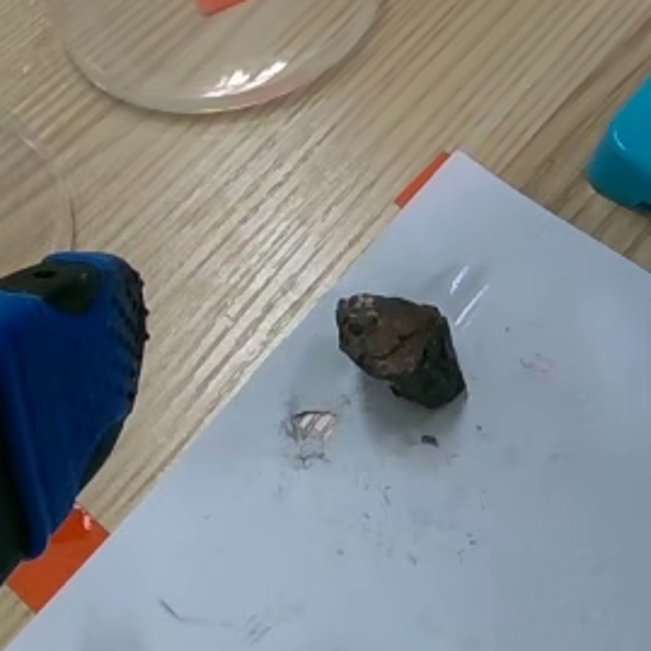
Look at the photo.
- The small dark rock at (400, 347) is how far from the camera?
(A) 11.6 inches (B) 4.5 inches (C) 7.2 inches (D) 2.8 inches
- (C) 7.2 inches
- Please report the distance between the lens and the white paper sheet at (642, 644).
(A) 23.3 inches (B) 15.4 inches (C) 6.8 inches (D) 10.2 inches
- (C) 6.8 inches
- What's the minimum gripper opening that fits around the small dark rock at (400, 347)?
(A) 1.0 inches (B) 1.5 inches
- (A) 1.0 inches
